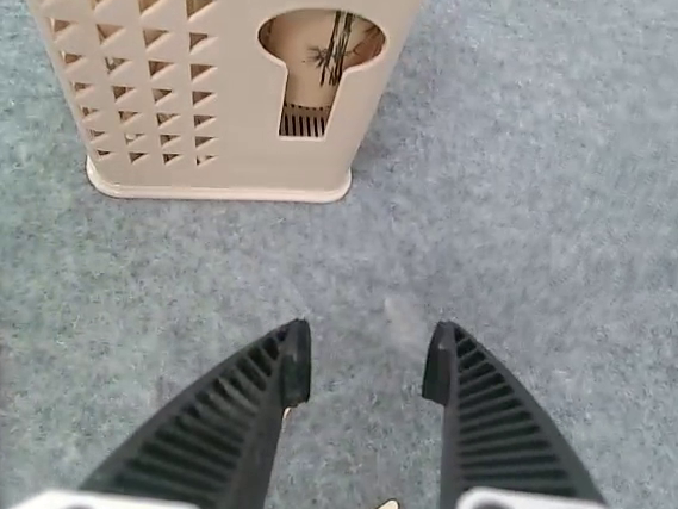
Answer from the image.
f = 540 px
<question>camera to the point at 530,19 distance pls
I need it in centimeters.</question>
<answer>In camera coordinates, the point at 530,19 has a depth of 43.4 centimeters.</answer>
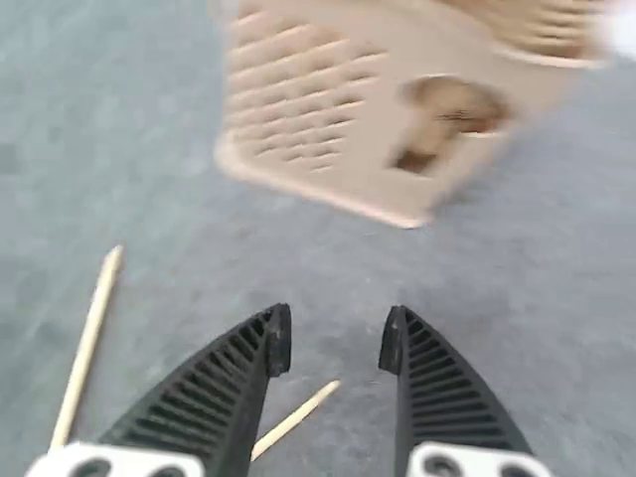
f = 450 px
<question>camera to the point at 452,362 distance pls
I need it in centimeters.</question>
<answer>In camera coordinates, the point at 452,362 has a depth of 10.5 centimeters.</answer>
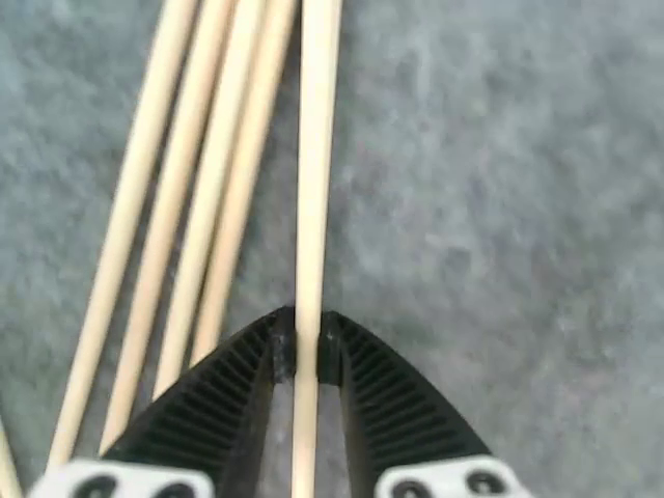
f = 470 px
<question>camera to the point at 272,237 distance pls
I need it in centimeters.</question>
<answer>In camera coordinates, the point at 272,237 has a depth of 11.8 centimeters.</answer>
